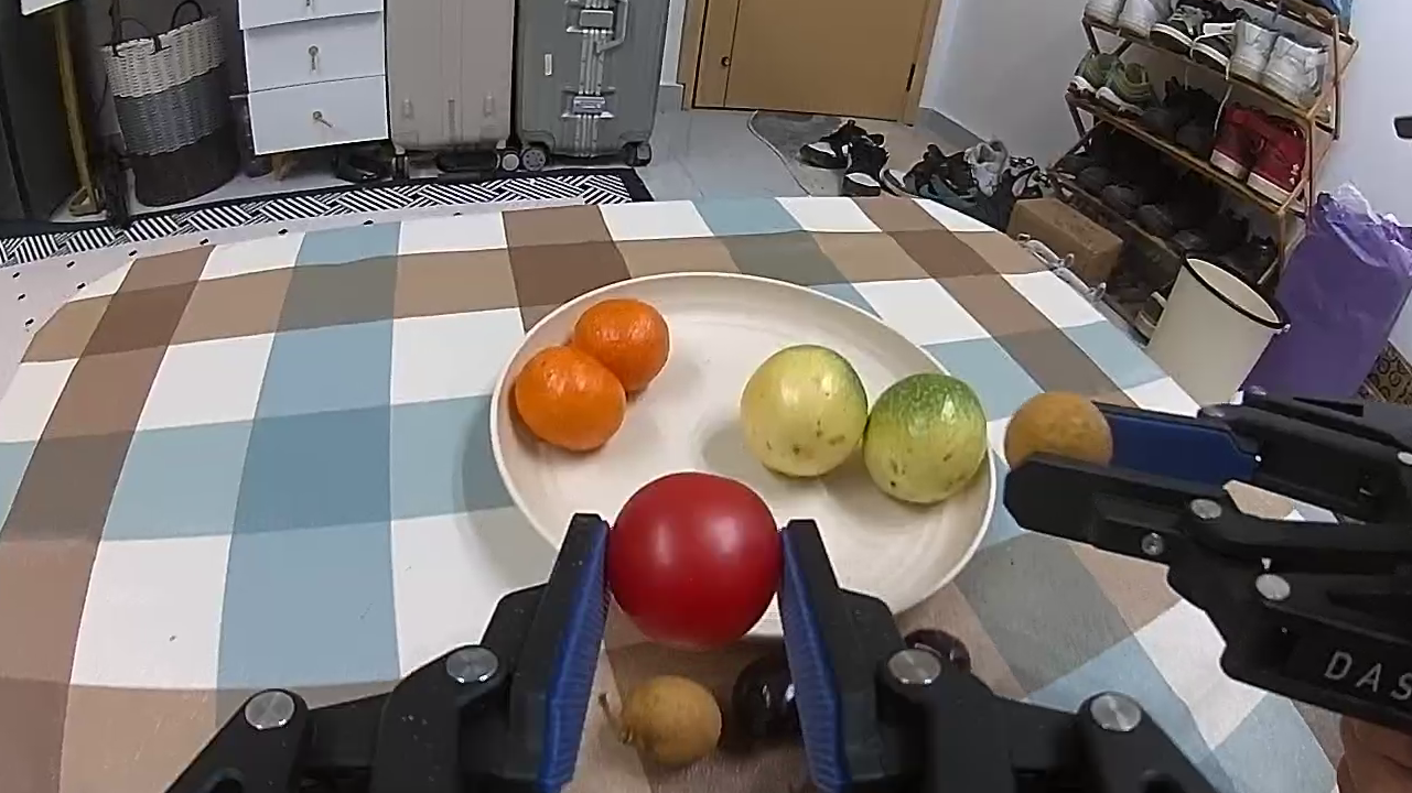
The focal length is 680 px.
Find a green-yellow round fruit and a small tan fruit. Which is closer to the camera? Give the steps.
Green-yellow round fruit: at (806, 403), depth ≈ 26.6 cm
Small tan fruit: at (670, 721), depth ≈ 18.0 cm
Comparison: 18.0 < 26.6
Closer: small tan fruit
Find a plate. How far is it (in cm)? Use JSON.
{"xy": [897, 553], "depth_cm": 26.4}
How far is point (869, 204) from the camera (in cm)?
56.4
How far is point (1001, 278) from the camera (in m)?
0.50
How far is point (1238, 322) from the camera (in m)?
1.02
